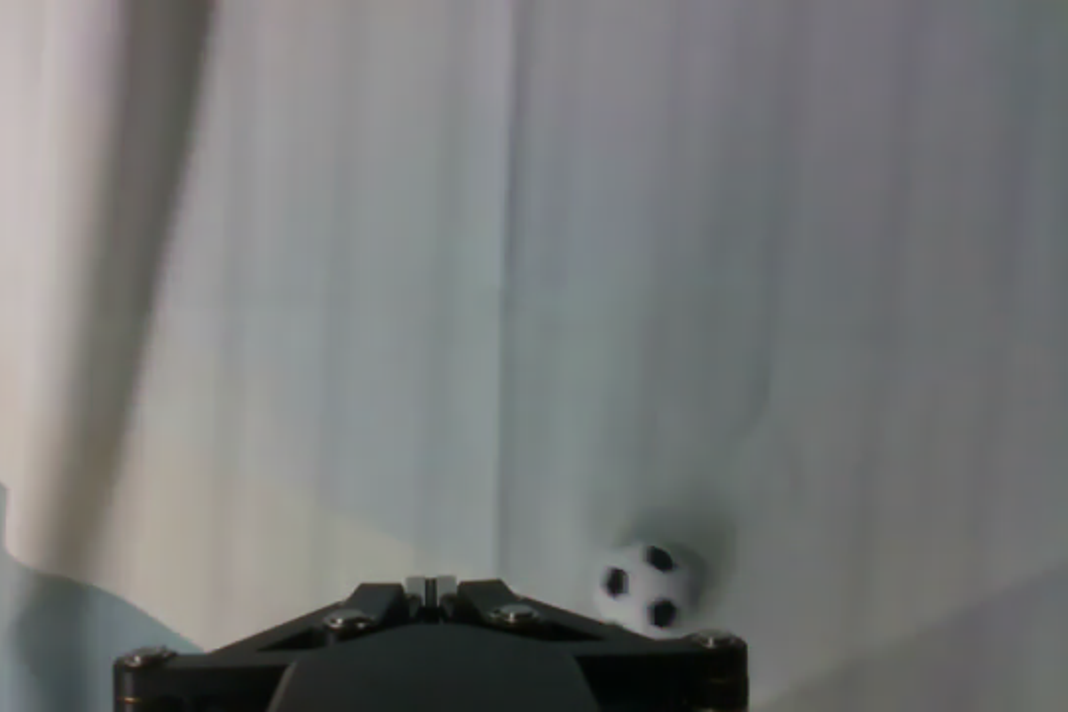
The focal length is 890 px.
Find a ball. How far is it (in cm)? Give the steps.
Location: (645, 586)
Endpoints: (596, 573), (696, 598)
Size in pixels = sqrt((696 - 596)^2 + (598 - 573)^2) = 103 px
Physical size ≈ 3.4 cm
Distance = focal length * physical size / size in pixels = 890 * 3.4 / 103 = 29.4 cm
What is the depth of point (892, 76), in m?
0.32
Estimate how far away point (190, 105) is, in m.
0.33
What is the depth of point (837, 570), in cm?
32.7
